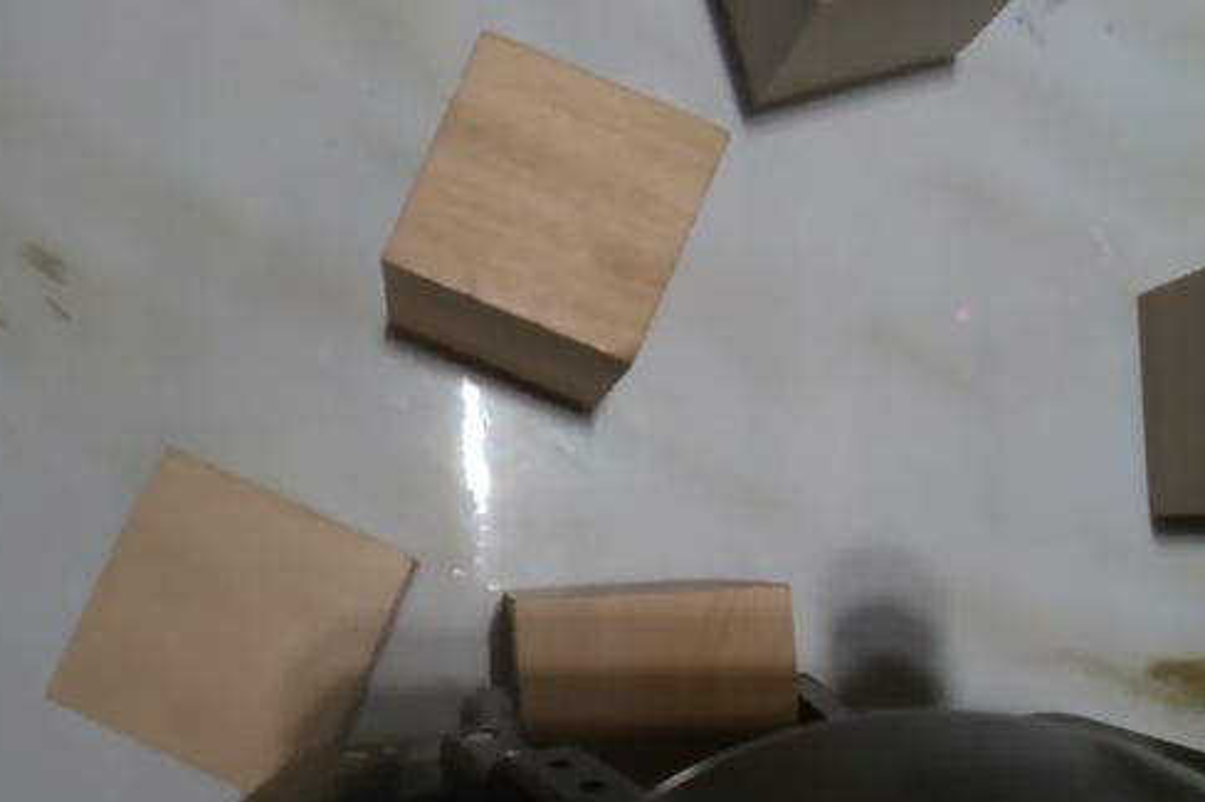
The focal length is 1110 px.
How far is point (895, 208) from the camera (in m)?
0.26
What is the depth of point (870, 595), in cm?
24.6
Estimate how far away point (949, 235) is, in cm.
25.5
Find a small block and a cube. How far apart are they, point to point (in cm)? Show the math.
Small block: at (1186, 304), depth ~ 23.6 cm
Cube: at (813, 45), depth ~ 22.9 cm
Gap in the image plane ~ 9.6 cm
Depth gap = 23.6 - 22.9 = 0.7 cm
Distance = sqrt(gap in the image plane**2 + depth gap**2) = sqrt(9.6**2 + 0.7**2) = 9.6 cm
